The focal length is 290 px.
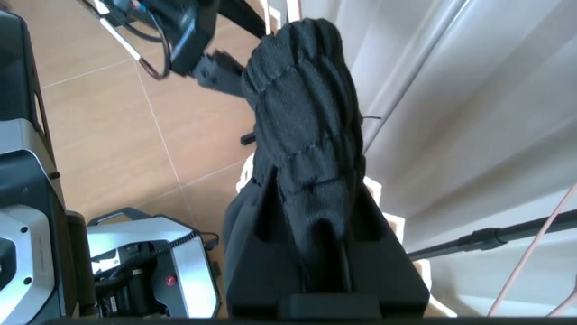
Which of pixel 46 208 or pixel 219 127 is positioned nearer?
pixel 46 208

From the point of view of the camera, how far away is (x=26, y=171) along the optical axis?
381 mm

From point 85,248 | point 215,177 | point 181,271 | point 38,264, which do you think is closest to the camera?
point 38,264

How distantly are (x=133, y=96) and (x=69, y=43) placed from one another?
20.68 inches

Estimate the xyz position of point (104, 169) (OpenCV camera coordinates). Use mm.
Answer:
(-831, 22, 1301)

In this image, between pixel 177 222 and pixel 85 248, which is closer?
pixel 85 248

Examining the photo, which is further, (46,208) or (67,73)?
(67,73)

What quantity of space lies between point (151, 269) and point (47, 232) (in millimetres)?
655

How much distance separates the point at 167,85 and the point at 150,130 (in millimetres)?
283

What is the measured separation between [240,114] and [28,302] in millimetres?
1268

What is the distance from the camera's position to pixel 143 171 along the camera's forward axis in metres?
1.324

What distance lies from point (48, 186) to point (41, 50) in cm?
165.0

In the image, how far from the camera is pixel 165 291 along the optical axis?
915mm

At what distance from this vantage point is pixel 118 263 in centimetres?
93.4

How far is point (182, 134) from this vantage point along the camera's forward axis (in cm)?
143.0

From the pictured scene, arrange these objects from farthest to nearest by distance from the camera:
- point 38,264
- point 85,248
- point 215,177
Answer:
point 215,177 > point 85,248 > point 38,264

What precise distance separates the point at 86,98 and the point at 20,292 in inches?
55.54

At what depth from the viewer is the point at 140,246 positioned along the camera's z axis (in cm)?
96.0

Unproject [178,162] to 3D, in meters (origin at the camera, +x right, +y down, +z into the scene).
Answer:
(-0.512, -0.011, 1.371)

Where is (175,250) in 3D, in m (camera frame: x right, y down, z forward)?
(-0.372, 0.288, 0.961)

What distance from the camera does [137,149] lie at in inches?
53.72

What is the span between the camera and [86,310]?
0.409 metres

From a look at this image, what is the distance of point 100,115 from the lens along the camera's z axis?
1.409m
